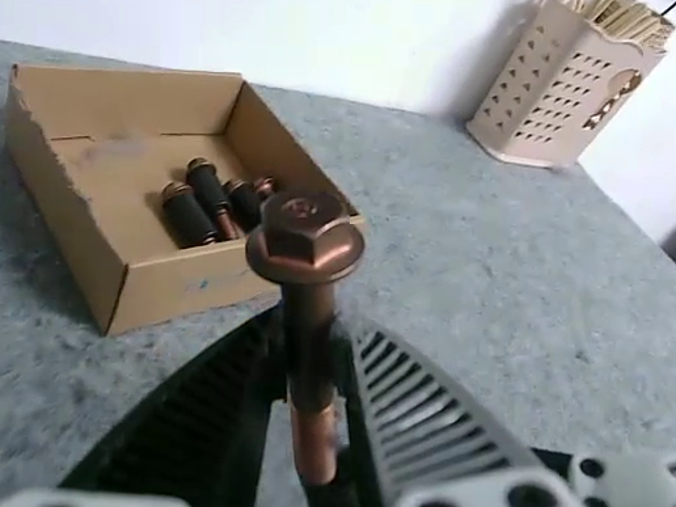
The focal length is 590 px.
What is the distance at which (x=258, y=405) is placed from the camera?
107 millimetres

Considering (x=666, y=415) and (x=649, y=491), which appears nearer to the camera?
(x=649, y=491)

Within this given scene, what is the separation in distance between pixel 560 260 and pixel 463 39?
242 mm

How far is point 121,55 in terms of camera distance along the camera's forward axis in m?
0.460

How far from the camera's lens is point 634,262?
600 mm

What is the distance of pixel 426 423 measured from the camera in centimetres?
9.5

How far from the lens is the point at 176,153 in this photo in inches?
15.79

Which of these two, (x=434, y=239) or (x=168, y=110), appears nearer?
(x=168, y=110)

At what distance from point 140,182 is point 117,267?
0.408ft

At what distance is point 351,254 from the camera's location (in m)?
0.113

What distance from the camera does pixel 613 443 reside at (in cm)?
38.0

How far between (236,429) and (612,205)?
0.687 metres

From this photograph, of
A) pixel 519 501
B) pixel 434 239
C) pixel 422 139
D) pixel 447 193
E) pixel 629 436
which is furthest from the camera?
pixel 422 139

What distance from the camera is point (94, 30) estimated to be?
43.7cm

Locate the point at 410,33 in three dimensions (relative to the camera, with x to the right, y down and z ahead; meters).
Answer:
(0.070, -0.212, 0.563)

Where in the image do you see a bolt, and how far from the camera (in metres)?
[305,249], 0.108 metres

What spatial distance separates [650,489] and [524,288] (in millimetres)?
347

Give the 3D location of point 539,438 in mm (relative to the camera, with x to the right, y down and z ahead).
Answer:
(118, 108, 353)
